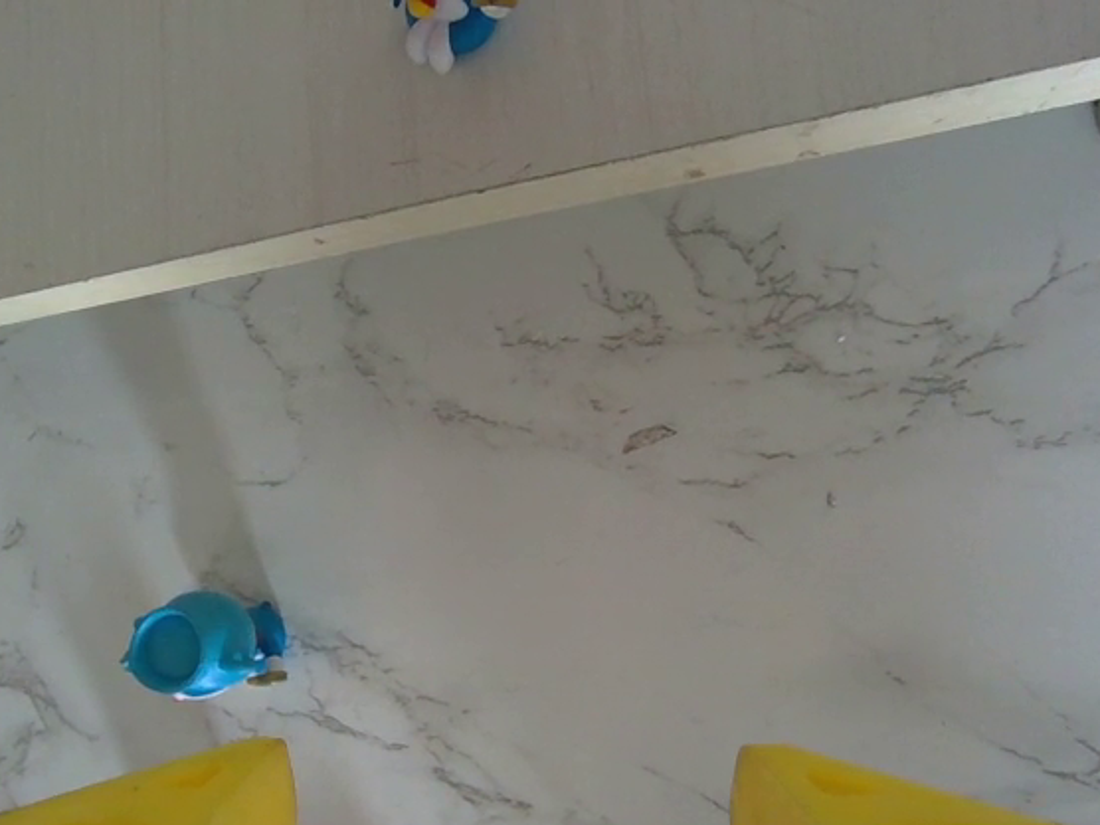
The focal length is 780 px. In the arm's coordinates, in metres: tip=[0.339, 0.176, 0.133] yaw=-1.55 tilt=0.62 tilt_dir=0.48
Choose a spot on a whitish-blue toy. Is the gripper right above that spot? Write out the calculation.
Whitish-blue toy: pixel (432, 44)
Going straight down, the gripper lands at: (649, 670)
Gap right in the image ~ -0.033 m
Gap up in the image ~ 0.134 m
Image right, in the arm's axes = (cos(yaw), sin(yaw)) = (cos(-1.55), sin(-1.55)) = (0.021, -1.000)
Image up, in the arm's axes = (-sin(yaw), cos(yaw)) = (1.000, 0.021)
Move = gap right * image right + gap up * image up = -0.033 * (0.021, -1.000) + 0.134 * (1.000, 0.021) = (0.133, 0.036) m
Goal = tip + move = (0.339, 0.176) + (0.133, 0.036) = (0.472, 0.212) m
Length of the move = sqrt(0.133**2 + 0.036**2) = 0.138 m
Lined up (within 0.02 m)? 0.138 >= 0.02, so no
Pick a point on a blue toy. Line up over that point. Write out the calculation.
Blue toy: pixel (202, 643)
Going straight down, the gripper lands at: (649, 670)
Gap right in the image ~ -0.107 m
Gap up in the image ~ 0.006 m
Image right, in the arm's axes = (cos(yaw), sin(yaw)) = (cos(-1.55), sin(-1.55)) = (0.021, -1.000)
Image up, in the arm's axes = (-sin(yaw), cos(yaw)) = (1.000, 0.021)
Move = gap right * image right + gap up * image up = -0.107 * (0.021, -1.000) + 0.006 * (1.000, 0.021) = (0.004, 0.107) m
Goal = tip + move = (0.339, 0.176) + (0.004, 0.107) = (0.343, 0.283) m
Length of the move = sqrt(0.004**2 + 0.107**2) = 0.107 m
Lined up before the move (within 0.02 m)? 0.107 >= 0.02, so no
